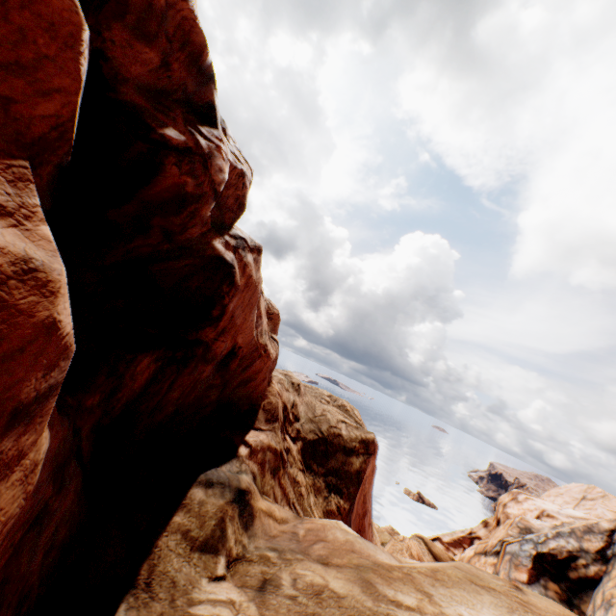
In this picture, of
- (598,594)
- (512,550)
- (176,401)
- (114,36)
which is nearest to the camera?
(114,36)

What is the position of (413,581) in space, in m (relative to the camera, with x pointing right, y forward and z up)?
(1.99, 5.81, -5.17)

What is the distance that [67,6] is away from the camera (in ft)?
10.3

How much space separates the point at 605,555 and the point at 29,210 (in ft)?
103

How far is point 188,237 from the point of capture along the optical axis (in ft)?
23.9

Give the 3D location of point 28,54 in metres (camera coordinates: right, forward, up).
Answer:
(-2.76, 3.04, 2.51)

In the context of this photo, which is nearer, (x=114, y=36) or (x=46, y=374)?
(x=46, y=374)

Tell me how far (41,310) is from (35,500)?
2398mm

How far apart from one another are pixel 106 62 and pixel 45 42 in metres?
2.43

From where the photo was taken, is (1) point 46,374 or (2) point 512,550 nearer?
(1) point 46,374

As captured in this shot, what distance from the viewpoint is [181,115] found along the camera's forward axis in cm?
665

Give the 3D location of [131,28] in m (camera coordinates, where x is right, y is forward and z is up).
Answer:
(-2.92, 5.09, 4.62)

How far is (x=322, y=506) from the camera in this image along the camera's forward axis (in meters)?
12.3

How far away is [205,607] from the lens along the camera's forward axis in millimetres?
5062

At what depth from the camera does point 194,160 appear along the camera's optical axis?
260 inches

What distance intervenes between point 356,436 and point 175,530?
1096cm

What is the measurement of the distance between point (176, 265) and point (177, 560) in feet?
19.4

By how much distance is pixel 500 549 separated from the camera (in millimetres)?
24828

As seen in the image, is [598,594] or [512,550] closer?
[598,594]

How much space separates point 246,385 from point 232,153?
8.01 m

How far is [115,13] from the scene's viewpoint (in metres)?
4.76

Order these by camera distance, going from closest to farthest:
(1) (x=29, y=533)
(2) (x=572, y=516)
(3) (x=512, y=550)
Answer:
1. (1) (x=29, y=533)
2. (3) (x=512, y=550)
3. (2) (x=572, y=516)

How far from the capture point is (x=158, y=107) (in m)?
6.08
